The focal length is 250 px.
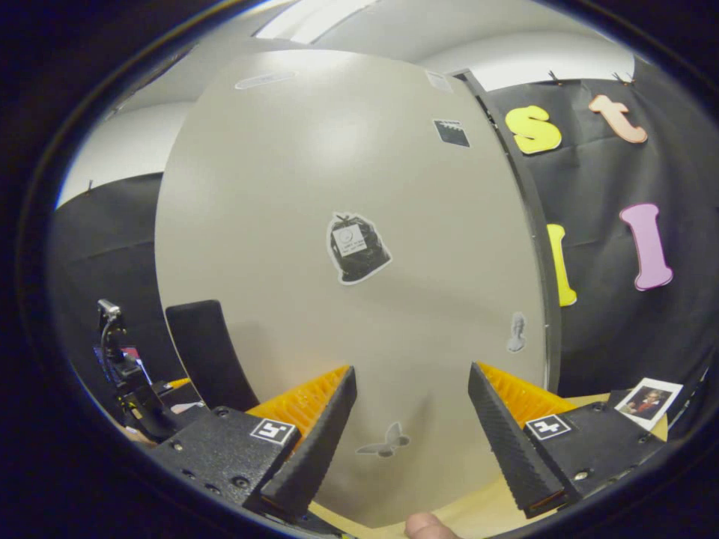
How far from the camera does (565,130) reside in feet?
1.573

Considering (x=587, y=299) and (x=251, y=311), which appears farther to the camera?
(x=587, y=299)

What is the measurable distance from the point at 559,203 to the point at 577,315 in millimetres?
390

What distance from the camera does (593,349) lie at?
1.288ft

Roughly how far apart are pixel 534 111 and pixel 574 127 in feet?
0.585

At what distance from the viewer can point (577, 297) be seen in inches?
17.85

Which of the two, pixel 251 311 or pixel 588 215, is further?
pixel 588 215

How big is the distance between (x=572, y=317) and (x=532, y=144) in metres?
0.685

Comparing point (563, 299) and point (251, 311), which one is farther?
point (563, 299)

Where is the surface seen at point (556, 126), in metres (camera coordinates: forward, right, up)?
(0.503, 0.666, 0.612)

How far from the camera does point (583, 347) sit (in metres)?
0.418

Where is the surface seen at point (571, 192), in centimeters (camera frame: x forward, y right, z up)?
(49.5, 63.2, 28.6)

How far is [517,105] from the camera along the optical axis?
0.595 m

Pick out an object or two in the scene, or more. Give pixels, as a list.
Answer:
- black block (209, 351)

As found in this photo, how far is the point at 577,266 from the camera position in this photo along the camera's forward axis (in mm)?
467

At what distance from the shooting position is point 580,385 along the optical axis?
401 mm

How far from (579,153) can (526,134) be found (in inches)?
8.63

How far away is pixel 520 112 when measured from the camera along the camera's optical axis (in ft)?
1.942
